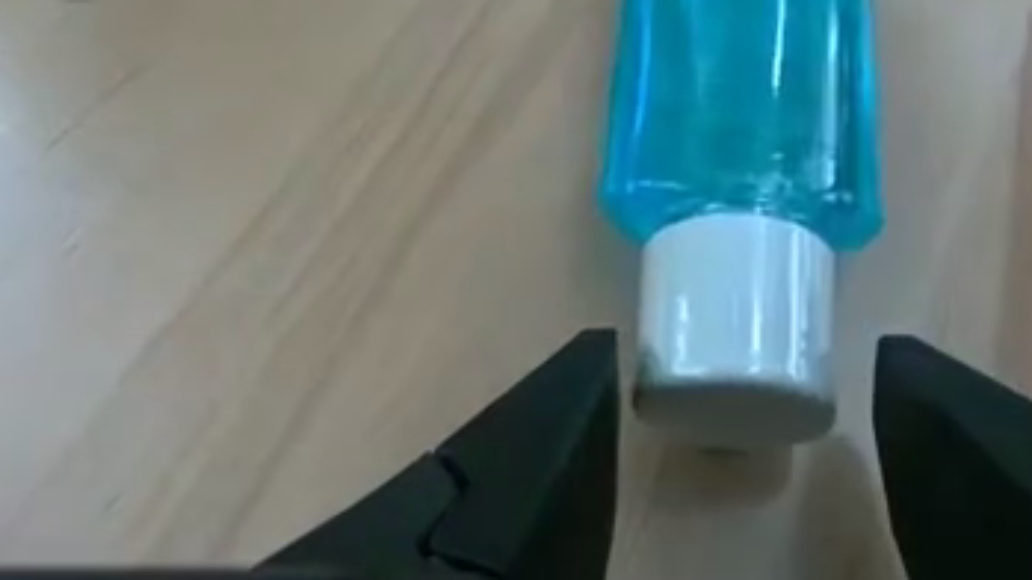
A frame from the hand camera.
The white cap near [740, 270] — how wide is it in reality, in metres? Number only.
=> 0.021
The blue liquid bottle near [740, 187] is how far from the camera, in metres? Number only.
=> 0.110
How much distance separates the camera from the white cap near [740, 270], in metres? Number only.
=> 0.105
